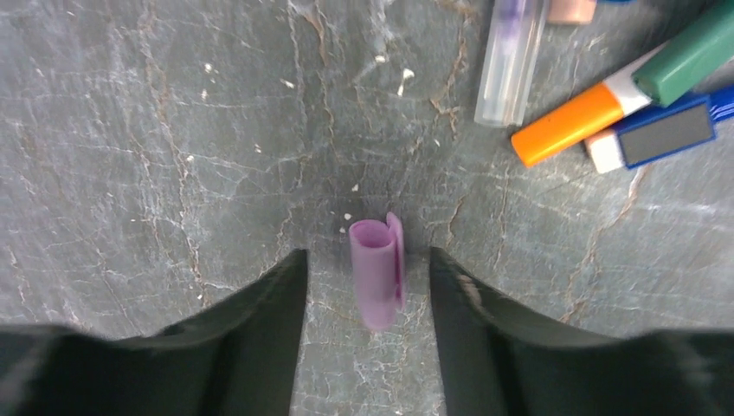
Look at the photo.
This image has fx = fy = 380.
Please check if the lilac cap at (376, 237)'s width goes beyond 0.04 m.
Nope
